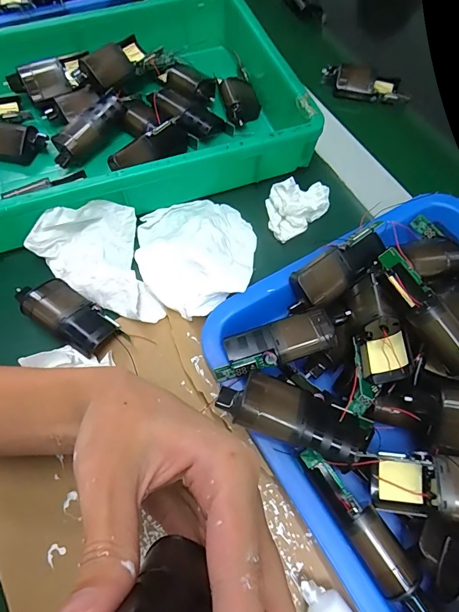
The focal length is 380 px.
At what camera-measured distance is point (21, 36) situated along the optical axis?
1.262 feet

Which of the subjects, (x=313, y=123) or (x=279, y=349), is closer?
(x=279, y=349)

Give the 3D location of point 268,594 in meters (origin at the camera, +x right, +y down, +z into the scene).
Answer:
(0.013, 0.099, 0.129)

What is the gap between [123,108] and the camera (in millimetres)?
382

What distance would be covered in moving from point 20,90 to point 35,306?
0.268 meters

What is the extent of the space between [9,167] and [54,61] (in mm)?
122

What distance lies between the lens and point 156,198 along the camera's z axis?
337mm

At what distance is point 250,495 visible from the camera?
0.137 metres

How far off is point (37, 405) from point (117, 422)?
7.5cm

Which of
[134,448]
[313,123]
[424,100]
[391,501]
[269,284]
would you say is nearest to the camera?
[134,448]

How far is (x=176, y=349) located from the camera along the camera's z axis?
28.6 centimetres

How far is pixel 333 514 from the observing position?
223 millimetres

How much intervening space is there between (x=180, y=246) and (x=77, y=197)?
0.294ft

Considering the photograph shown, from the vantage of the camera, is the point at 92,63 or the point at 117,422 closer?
the point at 117,422

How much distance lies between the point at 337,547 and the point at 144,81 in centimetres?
47.2

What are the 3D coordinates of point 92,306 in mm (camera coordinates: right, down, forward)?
(-110, 0, 301)

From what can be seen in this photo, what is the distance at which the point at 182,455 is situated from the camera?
15.2 centimetres

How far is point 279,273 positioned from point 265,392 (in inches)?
3.92

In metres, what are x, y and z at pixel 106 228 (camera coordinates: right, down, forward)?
(-0.109, -0.068, 0.331)

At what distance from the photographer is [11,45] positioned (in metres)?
0.385

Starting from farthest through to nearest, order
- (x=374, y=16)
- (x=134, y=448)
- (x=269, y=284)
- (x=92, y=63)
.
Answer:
1. (x=374, y=16)
2. (x=92, y=63)
3. (x=269, y=284)
4. (x=134, y=448)

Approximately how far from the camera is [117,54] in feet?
1.321

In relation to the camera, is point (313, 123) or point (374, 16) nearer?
point (313, 123)
